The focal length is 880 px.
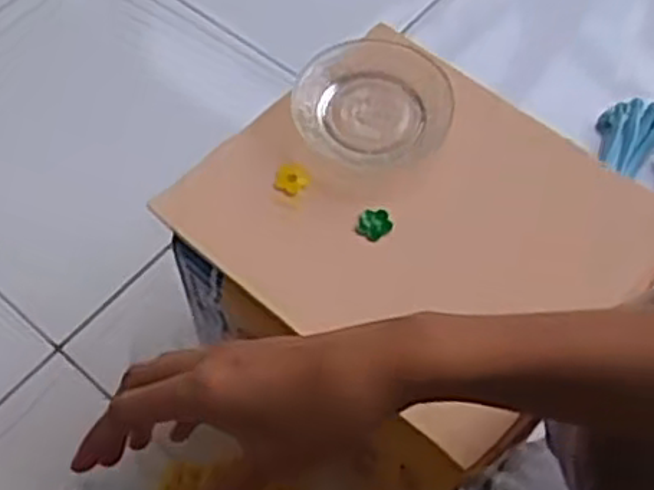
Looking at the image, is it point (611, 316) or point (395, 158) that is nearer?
point (611, 316)

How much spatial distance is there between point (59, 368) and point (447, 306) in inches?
15.57

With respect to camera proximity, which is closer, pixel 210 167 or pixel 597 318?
pixel 597 318

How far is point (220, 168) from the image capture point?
23.82 inches

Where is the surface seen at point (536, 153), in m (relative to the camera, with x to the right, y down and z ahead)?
(0.144, -0.063, 0.615)

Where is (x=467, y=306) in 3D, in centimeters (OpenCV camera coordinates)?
(9.3, 4.1, 59.6)

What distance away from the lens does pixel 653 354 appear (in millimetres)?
340

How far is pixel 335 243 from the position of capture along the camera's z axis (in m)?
0.592

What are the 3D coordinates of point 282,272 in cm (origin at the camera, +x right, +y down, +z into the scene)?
(-3.0, 1.8, 58.6)

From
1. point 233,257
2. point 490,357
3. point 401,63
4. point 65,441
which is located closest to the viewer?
point 490,357

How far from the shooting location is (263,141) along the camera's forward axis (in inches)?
24.17

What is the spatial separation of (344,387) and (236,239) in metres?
0.264

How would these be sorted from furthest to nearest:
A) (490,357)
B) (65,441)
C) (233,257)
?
(65,441) > (233,257) > (490,357)

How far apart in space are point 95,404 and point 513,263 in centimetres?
41.4

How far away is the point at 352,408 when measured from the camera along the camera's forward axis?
0.338m

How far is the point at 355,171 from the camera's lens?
610 millimetres

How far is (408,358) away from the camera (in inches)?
13.38

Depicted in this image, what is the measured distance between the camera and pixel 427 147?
24.22 inches

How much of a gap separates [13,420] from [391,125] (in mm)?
438

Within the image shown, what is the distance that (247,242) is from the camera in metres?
0.587

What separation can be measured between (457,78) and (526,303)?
165mm

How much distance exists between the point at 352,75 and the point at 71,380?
0.388m
